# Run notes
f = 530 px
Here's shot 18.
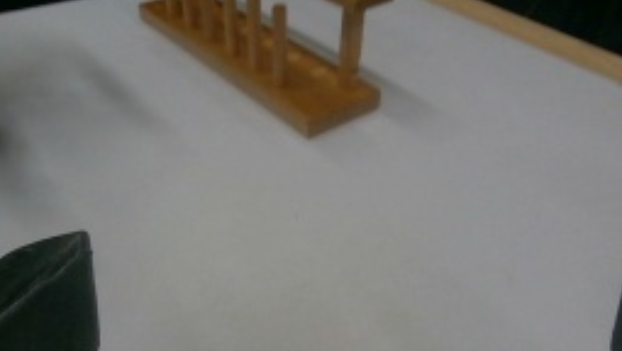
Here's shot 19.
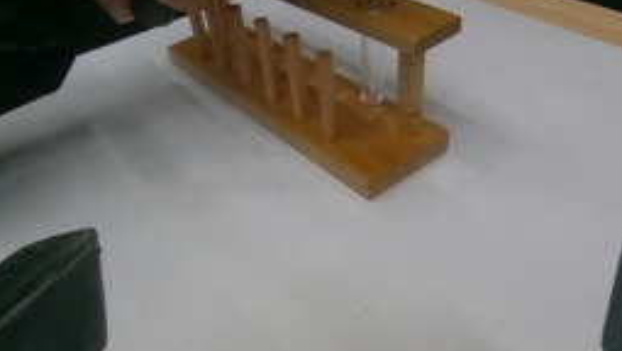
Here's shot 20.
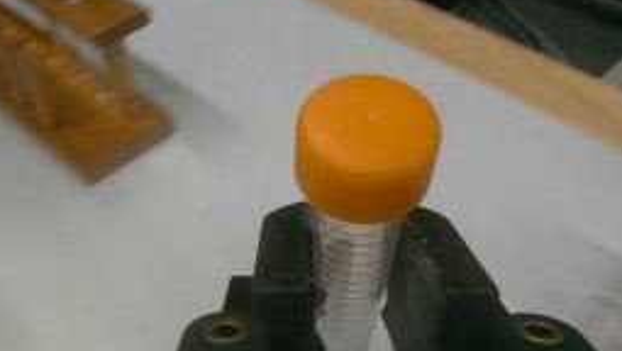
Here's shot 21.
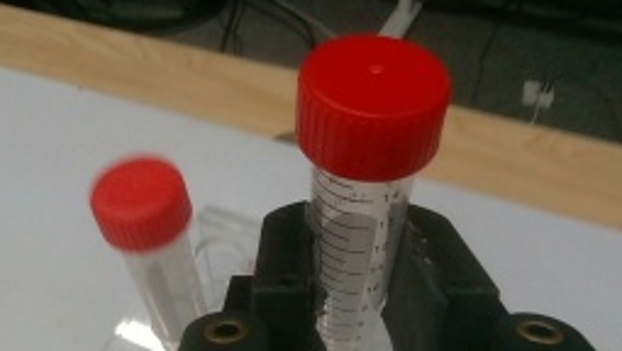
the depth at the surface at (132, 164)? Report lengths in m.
0.120 m
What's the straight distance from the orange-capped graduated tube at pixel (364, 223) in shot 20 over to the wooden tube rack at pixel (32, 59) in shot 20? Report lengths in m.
0.281 m
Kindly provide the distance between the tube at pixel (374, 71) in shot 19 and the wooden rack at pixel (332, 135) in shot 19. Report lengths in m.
0.048 m
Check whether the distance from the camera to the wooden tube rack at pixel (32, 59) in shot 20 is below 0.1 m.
No
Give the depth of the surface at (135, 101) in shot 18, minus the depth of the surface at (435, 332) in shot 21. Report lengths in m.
0.309 m
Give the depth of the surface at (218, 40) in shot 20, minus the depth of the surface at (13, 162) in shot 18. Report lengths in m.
0.101 m
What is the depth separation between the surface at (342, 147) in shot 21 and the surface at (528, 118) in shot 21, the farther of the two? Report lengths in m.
1.271 m
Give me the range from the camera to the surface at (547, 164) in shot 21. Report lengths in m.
0.336 m
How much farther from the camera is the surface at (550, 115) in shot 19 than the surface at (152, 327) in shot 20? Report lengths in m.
0.107 m
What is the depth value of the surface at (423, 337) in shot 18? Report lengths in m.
0.235 m
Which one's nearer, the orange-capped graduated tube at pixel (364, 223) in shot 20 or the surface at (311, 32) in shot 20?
The orange-capped graduated tube at pixel (364, 223) in shot 20
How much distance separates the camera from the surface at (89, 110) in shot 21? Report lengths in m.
0.337 m
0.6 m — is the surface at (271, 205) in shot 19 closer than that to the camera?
Yes
